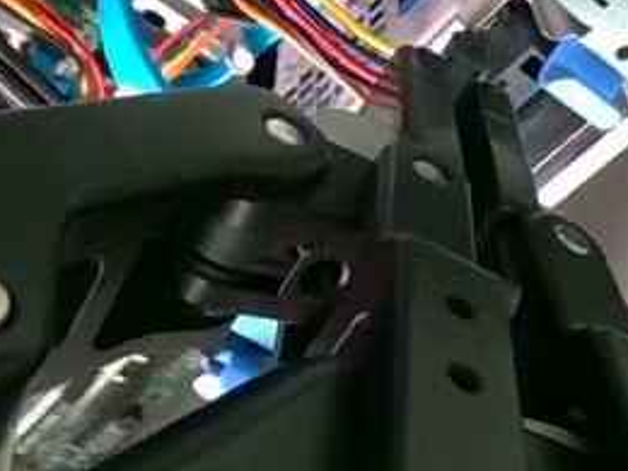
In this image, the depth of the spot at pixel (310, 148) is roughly 116 mm.
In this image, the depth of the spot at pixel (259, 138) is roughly 111 mm.
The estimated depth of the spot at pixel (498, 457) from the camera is 77 mm.
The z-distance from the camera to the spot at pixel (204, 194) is 103 mm.
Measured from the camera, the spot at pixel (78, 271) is 98 mm away.
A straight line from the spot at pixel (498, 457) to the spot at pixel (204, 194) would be 43 mm long.
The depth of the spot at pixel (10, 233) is 80 mm.
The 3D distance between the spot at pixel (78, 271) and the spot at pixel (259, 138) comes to 26 mm.
